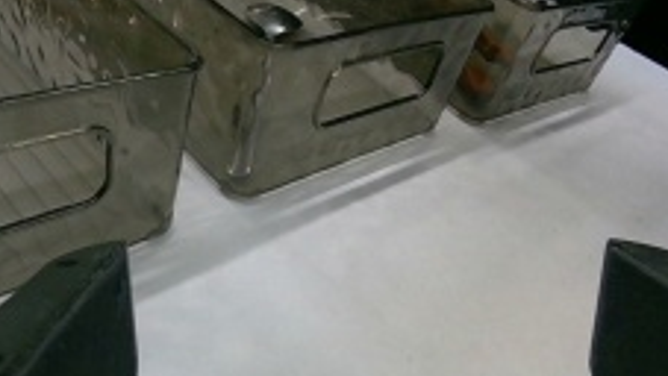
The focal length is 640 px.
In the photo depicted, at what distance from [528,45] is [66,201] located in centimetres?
26.1

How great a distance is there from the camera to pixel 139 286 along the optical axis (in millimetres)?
230

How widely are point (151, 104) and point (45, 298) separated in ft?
0.44

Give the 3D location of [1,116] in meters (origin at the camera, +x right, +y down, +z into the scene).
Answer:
(-0.088, -0.019, 0.166)

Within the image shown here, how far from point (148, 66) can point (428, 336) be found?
0.15m

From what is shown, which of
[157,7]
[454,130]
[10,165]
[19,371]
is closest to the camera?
[19,371]

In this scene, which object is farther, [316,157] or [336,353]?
[316,157]

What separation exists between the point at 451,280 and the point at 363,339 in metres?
0.06

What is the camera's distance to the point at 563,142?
410mm

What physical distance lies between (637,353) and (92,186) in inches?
8.43

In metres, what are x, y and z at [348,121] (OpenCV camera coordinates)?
(0.007, -0.030, 0.301)

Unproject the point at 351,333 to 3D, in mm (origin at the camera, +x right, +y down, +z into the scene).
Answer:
(7, 56, 241)

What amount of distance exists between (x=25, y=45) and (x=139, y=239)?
131 mm

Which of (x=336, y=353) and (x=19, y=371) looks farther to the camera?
(x=336, y=353)

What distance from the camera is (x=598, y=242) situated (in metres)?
0.33

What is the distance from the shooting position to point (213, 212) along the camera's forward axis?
27.0cm

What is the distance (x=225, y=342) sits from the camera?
0.726ft

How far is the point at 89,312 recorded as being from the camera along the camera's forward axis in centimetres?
7.7

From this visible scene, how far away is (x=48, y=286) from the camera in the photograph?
0.08 m

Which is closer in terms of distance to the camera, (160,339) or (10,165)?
(160,339)

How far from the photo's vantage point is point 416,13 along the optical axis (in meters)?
0.37

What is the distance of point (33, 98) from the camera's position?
0.17 metres

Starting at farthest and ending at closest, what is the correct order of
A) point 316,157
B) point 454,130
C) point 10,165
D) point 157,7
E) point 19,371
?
1. point 454,130
2. point 316,157
3. point 157,7
4. point 10,165
5. point 19,371
